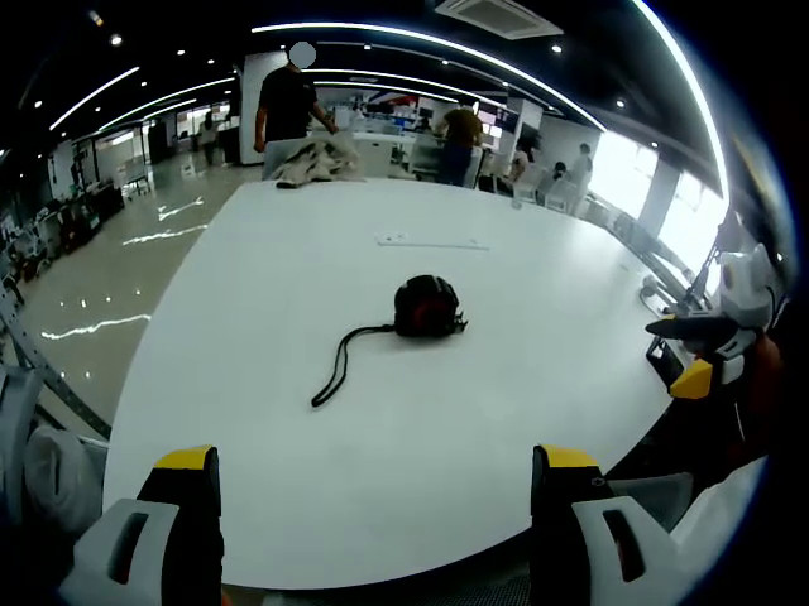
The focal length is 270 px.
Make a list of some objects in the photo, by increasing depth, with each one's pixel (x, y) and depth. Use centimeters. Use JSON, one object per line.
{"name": "black tape measure", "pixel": [425, 306], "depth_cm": 34.9}
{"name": "crumpled beige cloth", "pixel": [317, 159], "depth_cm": 96.2}

